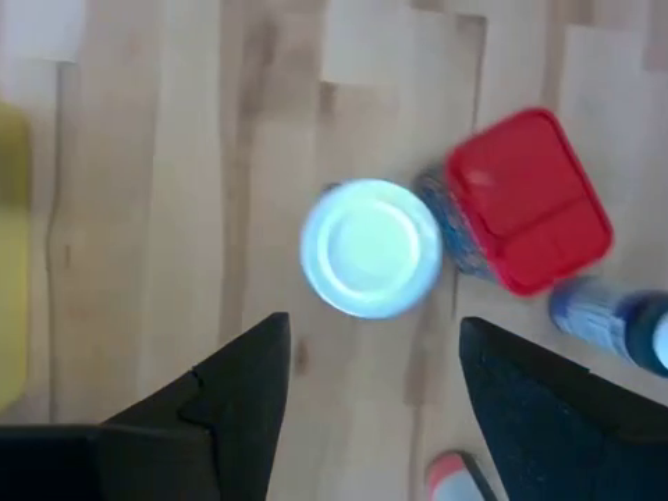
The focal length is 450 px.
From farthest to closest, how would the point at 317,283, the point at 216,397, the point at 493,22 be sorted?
the point at 493,22
the point at 317,283
the point at 216,397

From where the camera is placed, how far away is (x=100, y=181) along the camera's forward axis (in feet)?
0.82

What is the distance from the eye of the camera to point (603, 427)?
58 millimetres

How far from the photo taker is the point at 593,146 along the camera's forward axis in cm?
24.9

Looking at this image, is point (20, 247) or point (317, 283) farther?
point (20, 247)

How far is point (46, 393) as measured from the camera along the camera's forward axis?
25.7cm

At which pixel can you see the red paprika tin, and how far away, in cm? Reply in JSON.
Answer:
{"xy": [528, 199], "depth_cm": 17.0}

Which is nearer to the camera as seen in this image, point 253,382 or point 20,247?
point 253,382

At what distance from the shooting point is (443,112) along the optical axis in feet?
0.81

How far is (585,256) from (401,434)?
0.482ft

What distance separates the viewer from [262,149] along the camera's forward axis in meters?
0.25

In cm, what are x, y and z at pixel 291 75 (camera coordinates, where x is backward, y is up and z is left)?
(-24.8, 9.6, 2.3)

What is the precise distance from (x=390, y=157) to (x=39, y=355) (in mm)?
229

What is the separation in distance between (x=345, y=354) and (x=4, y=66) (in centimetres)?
24.8

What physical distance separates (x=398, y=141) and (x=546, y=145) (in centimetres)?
9.4

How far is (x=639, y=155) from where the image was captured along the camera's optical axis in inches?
9.80

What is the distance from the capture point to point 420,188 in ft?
0.82

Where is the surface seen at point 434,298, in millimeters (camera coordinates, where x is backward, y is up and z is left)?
(-254, -27, -57)
